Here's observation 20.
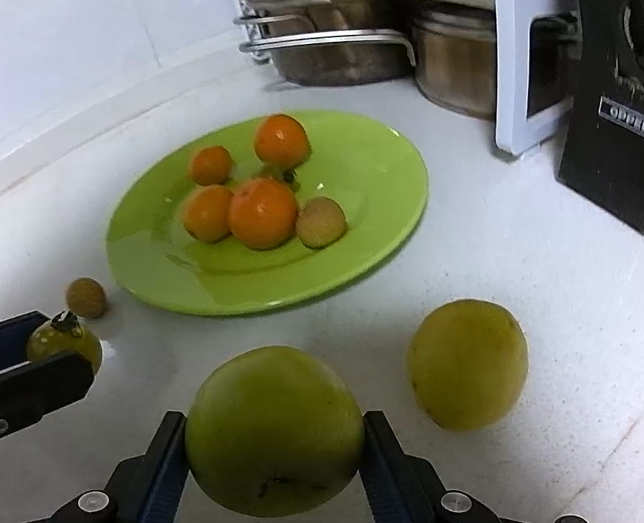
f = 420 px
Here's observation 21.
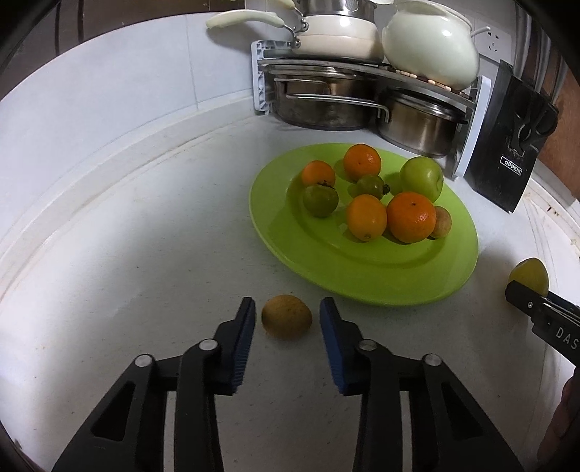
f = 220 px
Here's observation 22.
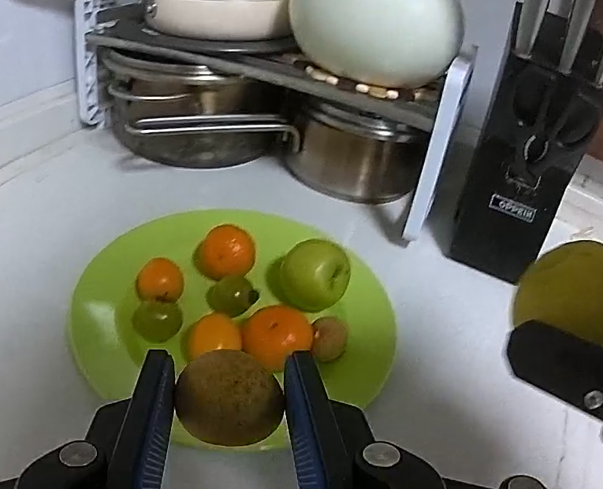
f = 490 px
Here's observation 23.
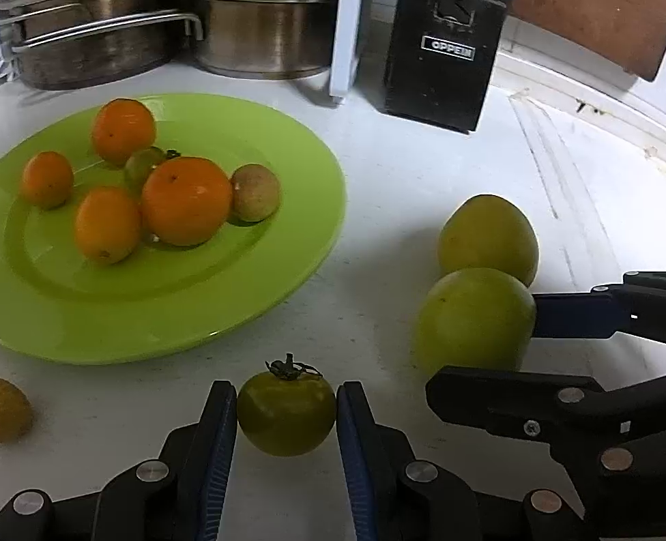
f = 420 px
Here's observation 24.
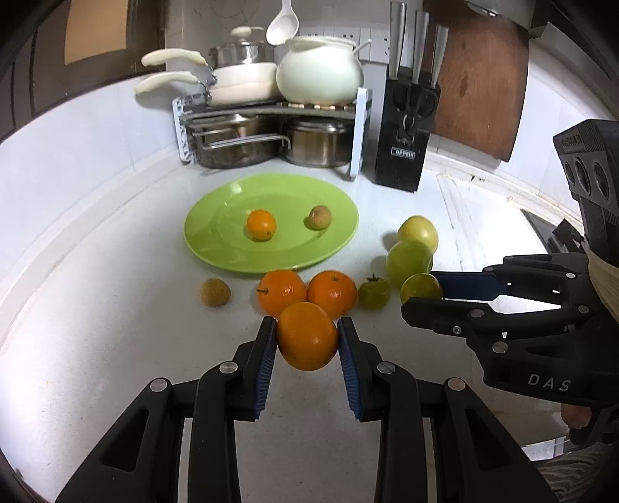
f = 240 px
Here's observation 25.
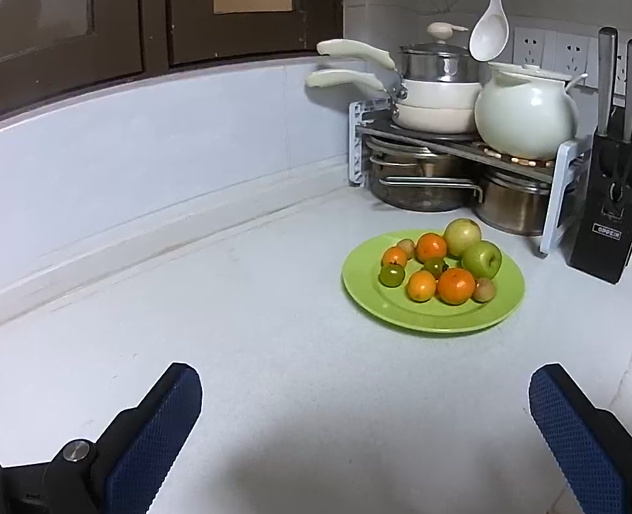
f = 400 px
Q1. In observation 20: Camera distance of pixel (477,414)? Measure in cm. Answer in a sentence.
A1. Relative to the camera, pixel (477,414) sits at a depth of 13.7cm.

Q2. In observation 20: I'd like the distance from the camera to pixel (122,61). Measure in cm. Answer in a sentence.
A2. From the look of it, pixel (122,61) is 46.0cm from the camera.

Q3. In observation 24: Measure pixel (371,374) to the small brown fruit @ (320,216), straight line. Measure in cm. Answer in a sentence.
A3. The direct distance between pixel (371,374) and the small brown fruit @ (320,216) works out to 21.7cm.

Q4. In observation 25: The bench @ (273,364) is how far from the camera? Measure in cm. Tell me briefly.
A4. The depth of the bench @ (273,364) is 37.8cm.

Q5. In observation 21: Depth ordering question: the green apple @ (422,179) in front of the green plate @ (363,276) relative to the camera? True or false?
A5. False.

